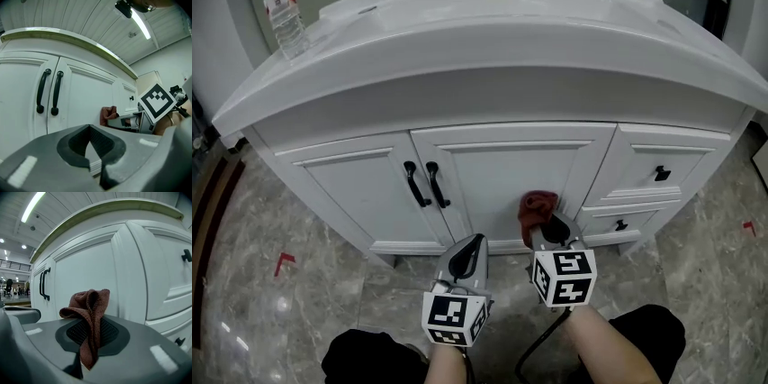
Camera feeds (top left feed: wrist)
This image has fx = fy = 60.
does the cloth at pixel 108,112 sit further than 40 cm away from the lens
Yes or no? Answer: no
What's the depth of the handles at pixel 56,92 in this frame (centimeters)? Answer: 10.7
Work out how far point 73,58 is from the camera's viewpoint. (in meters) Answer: 0.173
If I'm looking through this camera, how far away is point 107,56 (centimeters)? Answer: 27.0
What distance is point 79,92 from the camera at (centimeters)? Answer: 16.9
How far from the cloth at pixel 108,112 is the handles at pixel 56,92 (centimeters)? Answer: 16.6
